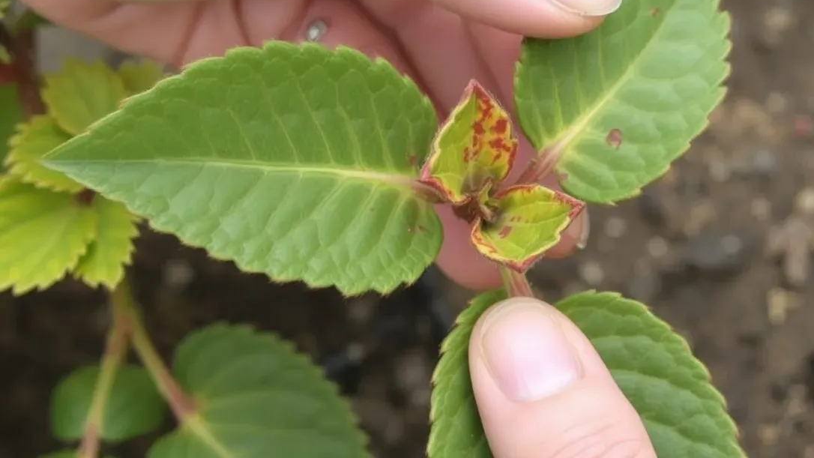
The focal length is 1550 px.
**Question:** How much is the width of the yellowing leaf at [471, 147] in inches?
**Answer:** 0.5 inches

